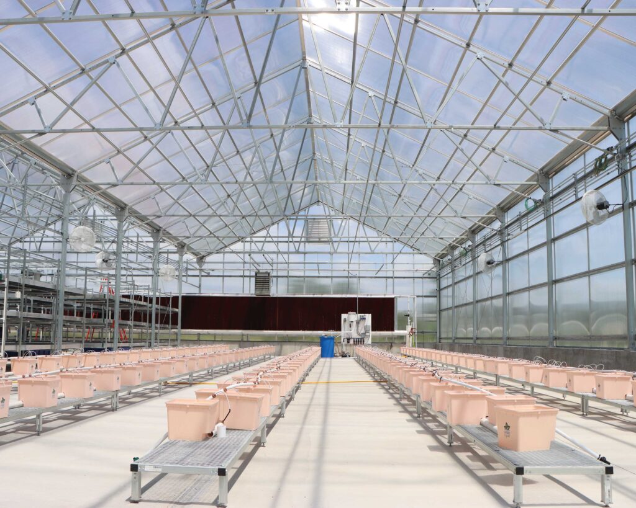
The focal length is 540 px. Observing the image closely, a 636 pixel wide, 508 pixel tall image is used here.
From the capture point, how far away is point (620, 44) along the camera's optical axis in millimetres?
11516

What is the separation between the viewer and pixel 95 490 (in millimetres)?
5000

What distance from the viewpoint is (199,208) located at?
2833cm

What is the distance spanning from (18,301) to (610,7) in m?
20.0

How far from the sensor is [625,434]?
8.02m

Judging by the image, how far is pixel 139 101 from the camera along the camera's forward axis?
15.5m

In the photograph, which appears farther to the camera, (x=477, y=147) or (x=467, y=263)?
(x=467, y=263)

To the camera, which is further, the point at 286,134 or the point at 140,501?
the point at 286,134

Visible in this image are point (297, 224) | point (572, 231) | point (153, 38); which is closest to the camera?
point (153, 38)

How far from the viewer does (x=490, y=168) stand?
63.2 feet

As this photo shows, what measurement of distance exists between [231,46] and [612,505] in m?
14.8

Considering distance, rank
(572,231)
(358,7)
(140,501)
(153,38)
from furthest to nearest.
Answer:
(572,231) → (153,38) → (358,7) → (140,501)

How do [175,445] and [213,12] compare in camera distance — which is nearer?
[175,445]

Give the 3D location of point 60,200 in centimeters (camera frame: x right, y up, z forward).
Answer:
(-1111, 233, 2347)

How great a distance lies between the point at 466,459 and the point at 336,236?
88.8 feet

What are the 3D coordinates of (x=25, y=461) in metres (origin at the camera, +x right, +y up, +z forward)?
(-3.23, -2.29, 6.00)

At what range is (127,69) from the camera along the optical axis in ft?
48.3

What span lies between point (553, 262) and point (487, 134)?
510 centimetres

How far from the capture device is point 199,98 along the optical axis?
17.8 meters

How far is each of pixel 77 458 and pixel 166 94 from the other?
12.8 meters

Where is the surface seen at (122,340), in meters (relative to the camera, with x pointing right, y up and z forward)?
(-11.43, -5.05, 31.81)

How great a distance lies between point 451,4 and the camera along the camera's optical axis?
1291 centimetres

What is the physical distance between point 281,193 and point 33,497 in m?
27.3
